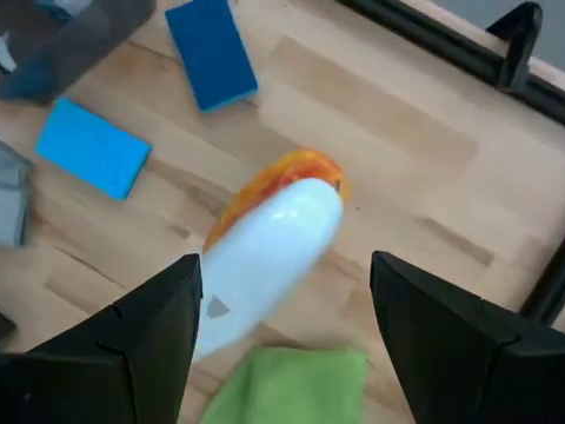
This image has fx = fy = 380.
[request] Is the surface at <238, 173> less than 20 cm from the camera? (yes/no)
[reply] No.
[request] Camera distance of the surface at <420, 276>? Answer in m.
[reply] 0.091 m.
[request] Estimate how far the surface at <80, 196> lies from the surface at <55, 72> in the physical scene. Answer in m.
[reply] 0.123 m.
